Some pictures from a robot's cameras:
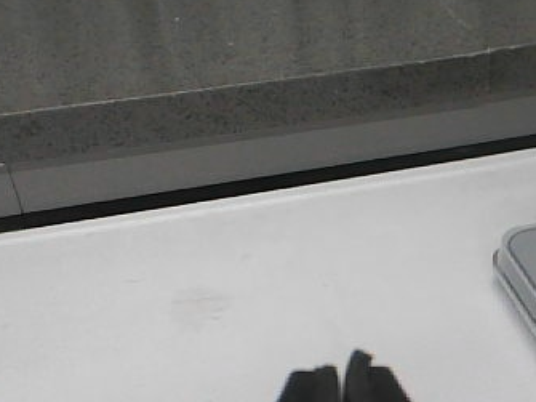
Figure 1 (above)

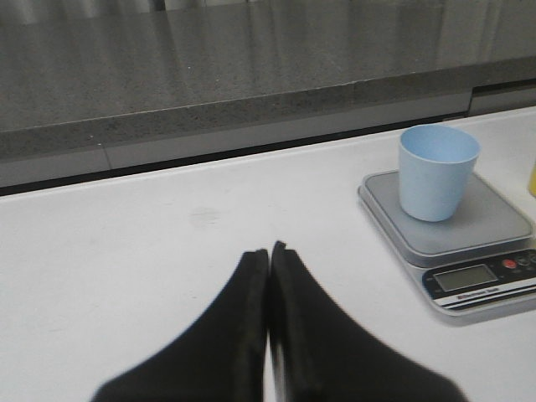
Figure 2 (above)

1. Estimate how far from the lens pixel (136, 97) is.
60.5 centimeters
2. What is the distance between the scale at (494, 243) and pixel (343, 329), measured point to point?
39.8 centimeters
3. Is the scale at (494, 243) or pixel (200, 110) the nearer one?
the scale at (494, 243)
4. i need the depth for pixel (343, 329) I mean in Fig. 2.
7.6 centimeters
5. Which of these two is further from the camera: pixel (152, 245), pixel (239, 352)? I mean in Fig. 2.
pixel (152, 245)
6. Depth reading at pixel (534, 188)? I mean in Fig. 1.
61.3 centimeters
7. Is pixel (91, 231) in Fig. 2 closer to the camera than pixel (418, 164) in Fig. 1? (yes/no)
yes
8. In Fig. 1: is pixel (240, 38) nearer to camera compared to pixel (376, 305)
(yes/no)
no
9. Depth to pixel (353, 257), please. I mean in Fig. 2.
45.4 centimeters
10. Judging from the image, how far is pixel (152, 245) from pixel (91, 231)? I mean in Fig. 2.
8.8 centimeters
